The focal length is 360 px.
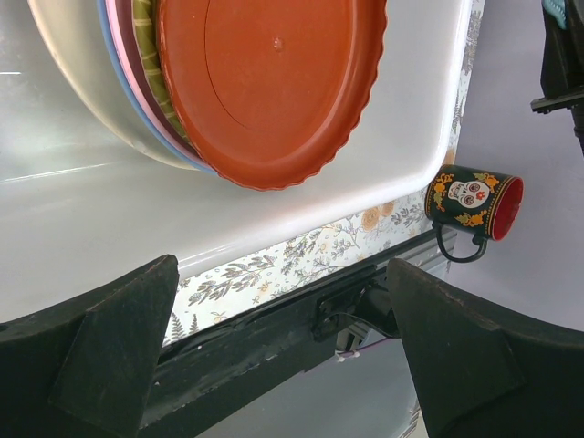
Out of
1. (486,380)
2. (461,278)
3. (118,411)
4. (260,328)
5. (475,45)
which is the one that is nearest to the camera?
(486,380)

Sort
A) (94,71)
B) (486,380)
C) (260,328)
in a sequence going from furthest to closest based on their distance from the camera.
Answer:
(260,328), (94,71), (486,380)

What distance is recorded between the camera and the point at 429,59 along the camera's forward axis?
0.989 ft

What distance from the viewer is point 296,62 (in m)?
0.229

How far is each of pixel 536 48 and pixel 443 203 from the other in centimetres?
27.0

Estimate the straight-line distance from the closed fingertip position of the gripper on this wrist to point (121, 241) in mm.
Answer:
90

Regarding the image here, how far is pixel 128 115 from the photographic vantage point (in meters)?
0.193

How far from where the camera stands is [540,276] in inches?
24.16

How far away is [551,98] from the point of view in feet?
1.076

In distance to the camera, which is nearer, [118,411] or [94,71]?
[118,411]

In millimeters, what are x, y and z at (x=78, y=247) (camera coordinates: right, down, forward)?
(-102, 13, 176)

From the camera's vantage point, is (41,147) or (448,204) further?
(448,204)

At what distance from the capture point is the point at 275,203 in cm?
22.9

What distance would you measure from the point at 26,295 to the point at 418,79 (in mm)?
318

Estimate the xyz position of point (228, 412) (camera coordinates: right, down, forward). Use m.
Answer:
(-0.068, 0.229, 0.427)

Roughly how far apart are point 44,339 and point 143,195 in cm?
17.5

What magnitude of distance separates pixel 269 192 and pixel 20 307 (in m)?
0.148

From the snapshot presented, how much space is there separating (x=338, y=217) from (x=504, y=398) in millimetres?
185

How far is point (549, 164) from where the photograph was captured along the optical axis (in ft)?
1.847

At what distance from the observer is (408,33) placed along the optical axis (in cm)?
30.7

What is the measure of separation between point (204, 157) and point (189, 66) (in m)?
0.046

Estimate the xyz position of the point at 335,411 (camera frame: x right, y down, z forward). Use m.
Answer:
(0.087, 0.323, 0.609)

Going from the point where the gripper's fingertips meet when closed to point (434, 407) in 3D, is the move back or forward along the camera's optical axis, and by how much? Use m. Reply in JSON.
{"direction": "back", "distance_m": 0.047}

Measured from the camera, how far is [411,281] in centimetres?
12.2

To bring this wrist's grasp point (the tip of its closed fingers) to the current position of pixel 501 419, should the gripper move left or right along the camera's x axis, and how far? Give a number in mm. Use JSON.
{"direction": "right", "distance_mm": 46}

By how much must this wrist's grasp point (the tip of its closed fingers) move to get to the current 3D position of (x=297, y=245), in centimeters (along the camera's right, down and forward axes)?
(1.7, 1.0, 27.3)

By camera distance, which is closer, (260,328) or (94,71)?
(94,71)
